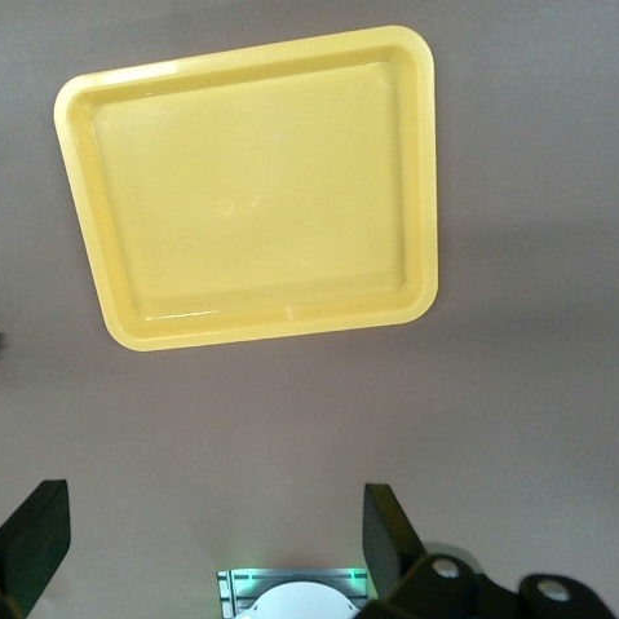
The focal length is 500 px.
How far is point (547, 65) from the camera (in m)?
0.43
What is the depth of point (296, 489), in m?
0.61
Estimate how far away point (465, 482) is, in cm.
59.1
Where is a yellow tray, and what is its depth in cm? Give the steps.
Pixel: (252, 194)
Edge pixels: (79, 223), (435, 168)
Apparent span = sqrt((435 - 79)^2 + (223 - 168)^2) = 360 px
Real span ≈ 33.2 cm
Distance = focal length * real span / apparent span = 500 * 33.2 / 360 = 46.1 cm
